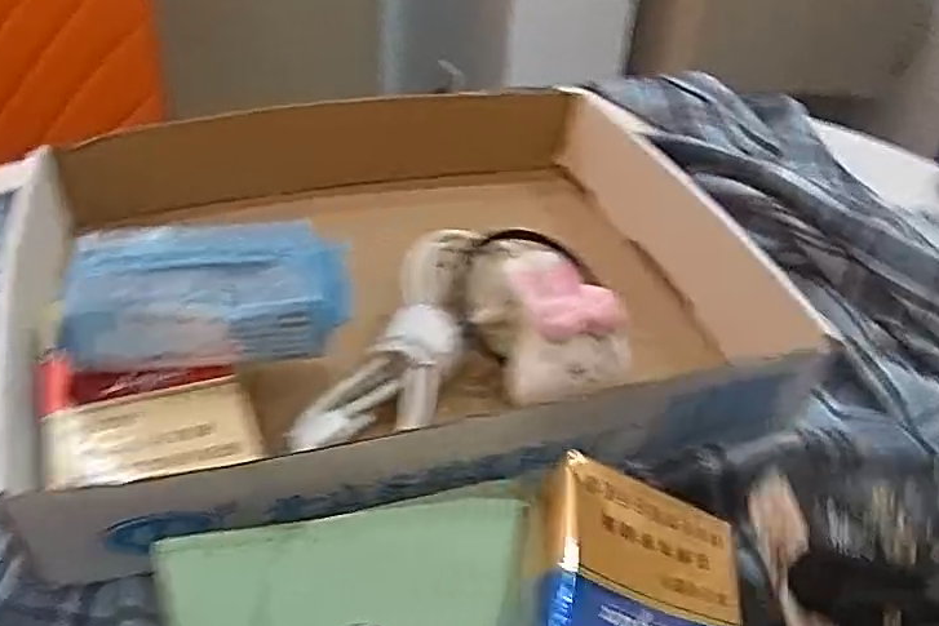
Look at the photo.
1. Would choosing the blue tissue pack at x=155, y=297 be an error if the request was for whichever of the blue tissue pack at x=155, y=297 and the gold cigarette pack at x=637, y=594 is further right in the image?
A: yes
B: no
A
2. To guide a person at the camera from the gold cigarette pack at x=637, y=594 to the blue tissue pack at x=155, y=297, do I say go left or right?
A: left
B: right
A
